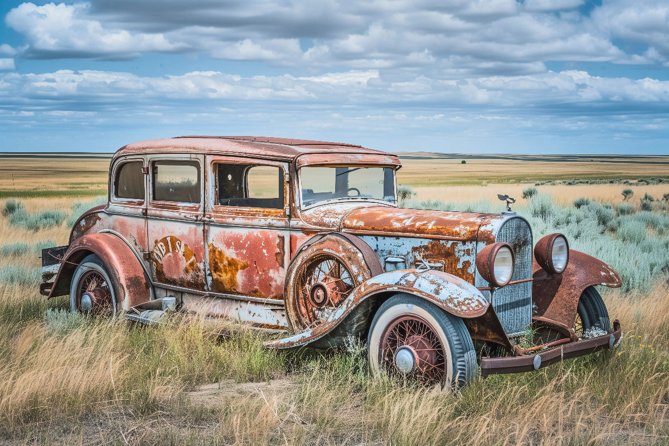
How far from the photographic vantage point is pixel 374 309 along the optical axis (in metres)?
4.66

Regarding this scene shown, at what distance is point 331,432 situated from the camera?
393 centimetres

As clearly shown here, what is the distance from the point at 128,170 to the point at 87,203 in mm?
17490

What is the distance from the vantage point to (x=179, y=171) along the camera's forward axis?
618cm

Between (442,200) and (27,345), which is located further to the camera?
(442,200)

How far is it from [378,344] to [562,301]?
1945 millimetres

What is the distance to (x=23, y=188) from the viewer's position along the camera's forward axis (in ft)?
137

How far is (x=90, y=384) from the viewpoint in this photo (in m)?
4.50

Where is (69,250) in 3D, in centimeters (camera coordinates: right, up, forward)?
(-285, -29, 659)

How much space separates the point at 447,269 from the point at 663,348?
2.95m

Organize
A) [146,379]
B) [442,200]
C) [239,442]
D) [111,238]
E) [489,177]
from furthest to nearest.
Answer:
[489,177], [442,200], [111,238], [146,379], [239,442]

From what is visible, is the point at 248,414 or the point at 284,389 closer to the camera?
the point at 248,414

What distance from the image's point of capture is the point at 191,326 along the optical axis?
5.47 m

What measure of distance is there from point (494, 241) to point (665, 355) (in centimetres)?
239

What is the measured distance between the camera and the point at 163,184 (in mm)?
6281

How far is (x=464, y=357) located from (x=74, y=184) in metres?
51.1

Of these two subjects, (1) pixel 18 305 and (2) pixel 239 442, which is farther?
(1) pixel 18 305

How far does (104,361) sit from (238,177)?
7.18 feet

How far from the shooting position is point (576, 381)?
469 centimetres

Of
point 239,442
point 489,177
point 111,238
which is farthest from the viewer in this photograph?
point 489,177

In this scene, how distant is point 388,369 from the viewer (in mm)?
4426

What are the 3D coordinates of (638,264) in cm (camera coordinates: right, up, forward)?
(467, -64, 943)

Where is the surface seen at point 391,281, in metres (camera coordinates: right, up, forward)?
(0.40, -0.41, 4.29)
